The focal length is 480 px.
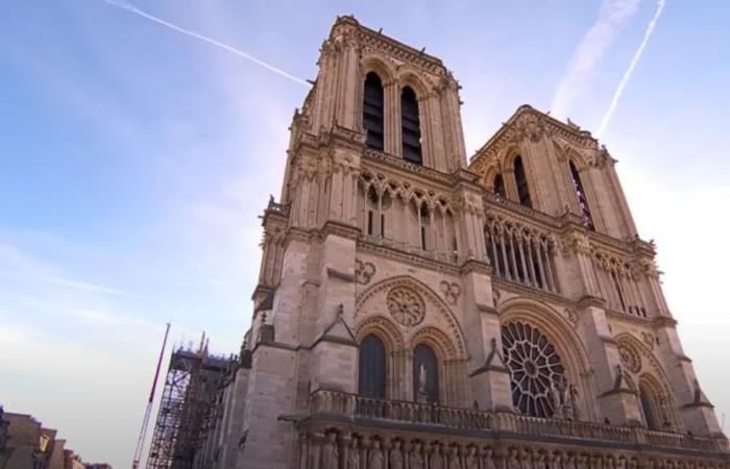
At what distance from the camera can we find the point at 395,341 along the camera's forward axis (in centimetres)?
1827

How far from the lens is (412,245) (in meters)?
21.1

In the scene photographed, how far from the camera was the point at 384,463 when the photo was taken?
46.7ft

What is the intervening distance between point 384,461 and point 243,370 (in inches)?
274

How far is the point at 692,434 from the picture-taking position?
23.0 m

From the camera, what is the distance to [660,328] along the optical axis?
86.8ft

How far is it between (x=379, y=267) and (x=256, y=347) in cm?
585

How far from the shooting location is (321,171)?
20719 mm

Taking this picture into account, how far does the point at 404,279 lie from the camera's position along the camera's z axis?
19484 mm

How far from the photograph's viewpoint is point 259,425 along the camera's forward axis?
14.5 m

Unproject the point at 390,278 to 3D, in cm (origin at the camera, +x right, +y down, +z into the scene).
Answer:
(103, 178, 1919)

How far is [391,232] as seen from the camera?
20.9 m

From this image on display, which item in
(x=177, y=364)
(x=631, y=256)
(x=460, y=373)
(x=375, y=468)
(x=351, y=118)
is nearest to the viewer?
(x=375, y=468)

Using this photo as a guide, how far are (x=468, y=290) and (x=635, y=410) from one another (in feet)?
29.5

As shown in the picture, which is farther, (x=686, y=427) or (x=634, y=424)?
(x=686, y=427)

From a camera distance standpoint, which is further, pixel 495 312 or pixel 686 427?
pixel 686 427

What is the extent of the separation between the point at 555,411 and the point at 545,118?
21159mm

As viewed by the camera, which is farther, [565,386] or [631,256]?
[631,256]

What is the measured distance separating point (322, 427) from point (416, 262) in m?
8.60

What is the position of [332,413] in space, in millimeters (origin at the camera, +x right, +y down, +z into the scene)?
(-969, 5274, 14062)

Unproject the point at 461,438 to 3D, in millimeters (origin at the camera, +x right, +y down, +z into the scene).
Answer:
(3191, 6743, 15773)

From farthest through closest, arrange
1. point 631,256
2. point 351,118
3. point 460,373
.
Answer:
point 631,256, point 351,118, point 460,373

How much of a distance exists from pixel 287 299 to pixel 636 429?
51.0 feet
